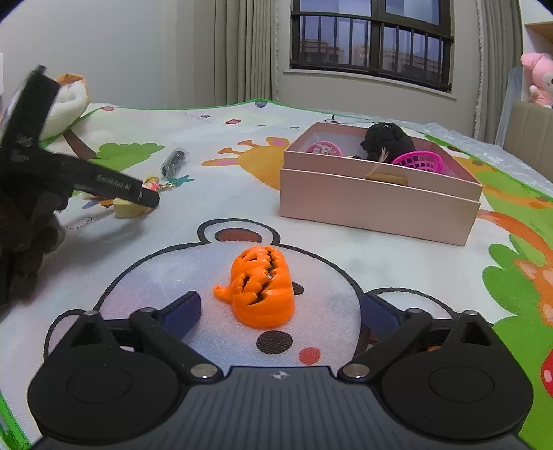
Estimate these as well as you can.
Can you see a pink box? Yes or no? Yes.
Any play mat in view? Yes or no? Yes.
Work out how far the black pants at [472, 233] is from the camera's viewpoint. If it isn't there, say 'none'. none
